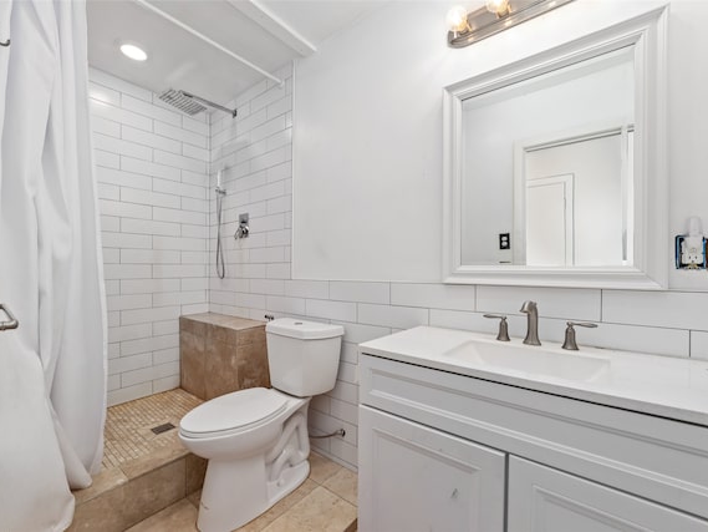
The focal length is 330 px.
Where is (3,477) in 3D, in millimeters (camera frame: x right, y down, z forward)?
(-1116, 673, 1042)

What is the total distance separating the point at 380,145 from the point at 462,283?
2.57 feet

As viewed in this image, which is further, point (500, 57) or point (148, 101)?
point (148, 101)

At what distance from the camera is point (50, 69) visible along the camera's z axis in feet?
4.05

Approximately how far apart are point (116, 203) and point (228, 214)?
0.70 m

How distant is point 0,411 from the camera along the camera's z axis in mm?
1048

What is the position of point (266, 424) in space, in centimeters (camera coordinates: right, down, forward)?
(-37, 67, 140)

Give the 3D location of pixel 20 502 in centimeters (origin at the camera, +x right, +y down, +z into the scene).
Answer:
(-109, 77, 107)

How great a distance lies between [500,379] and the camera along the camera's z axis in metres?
0.86

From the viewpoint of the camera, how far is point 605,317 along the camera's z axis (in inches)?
42.6

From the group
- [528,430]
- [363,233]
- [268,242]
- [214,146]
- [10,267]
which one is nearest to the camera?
[528,430]

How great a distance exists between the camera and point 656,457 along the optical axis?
2.23ft

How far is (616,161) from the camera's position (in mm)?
1089

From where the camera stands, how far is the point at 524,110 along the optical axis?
4.17 ft

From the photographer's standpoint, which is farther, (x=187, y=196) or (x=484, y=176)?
(x=187, y=196)

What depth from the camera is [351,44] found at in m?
1.74

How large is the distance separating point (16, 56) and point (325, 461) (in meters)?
2.17

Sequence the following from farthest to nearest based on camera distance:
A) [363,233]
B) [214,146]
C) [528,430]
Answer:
1. [214,146]
2. [363,233]
3. [528,430]

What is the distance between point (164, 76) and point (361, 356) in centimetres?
228

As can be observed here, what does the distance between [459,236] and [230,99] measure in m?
2.07

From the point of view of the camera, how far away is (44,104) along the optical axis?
48.1 inches

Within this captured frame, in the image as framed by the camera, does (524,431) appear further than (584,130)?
No

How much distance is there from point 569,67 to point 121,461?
2.46m
